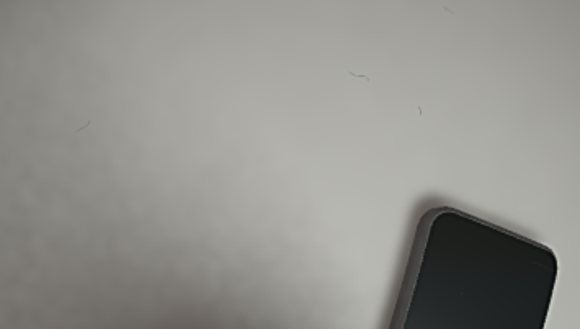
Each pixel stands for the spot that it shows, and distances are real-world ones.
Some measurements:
line length the spot at pixel column 273, row 283 to the spot at pixel column 443, row 41: 115 mm
distance the spot at pixel column 311, row 36 to the spot at pixel column 90, row 280: 113 mm
the spot at pixel column 443, row 41 observed depth: 175 mm
further back: the spot at pixel column 553, row 7 or the spot at pixel column 185, row 295: The spot at pixel column 553, row 7
depth to the spot at pixel column 311, row 36: 163 mm
estimated depth of the spot at pixel column 273, row 283: 147 mm
true distance the spot at pixel column 553, row 7 to the spot at pixel column 236, row 136: 169 mm
